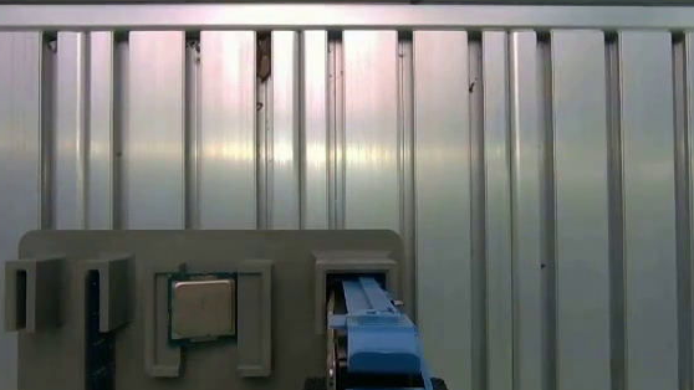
the square silver chip camera distance (centimetres) = 25.6
the square silver chip width, estimated (centimetres) = 3.1
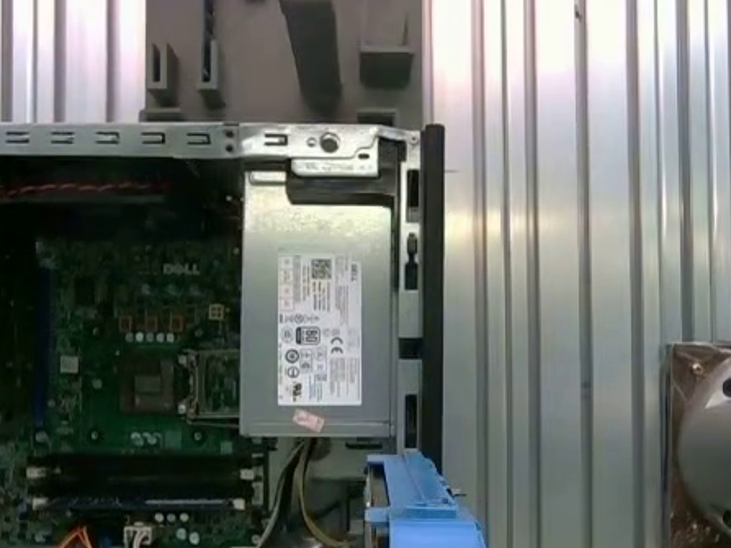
the white label at (319, 285) camera distance (centimetres) = 33.1
the white label at (319, 285) width, estimated (centimetres) = 4.2
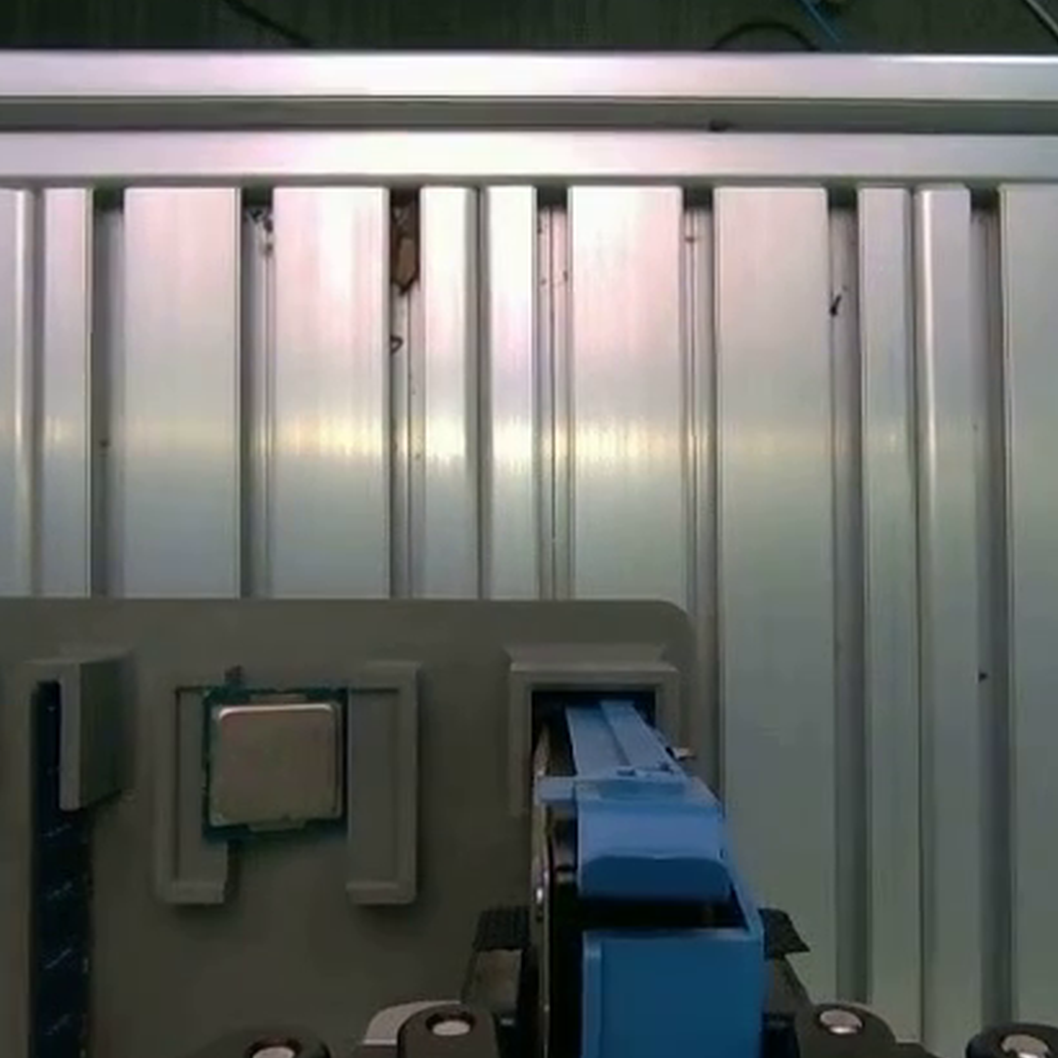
the square silver chip camera distance (centimetres) = 25.6
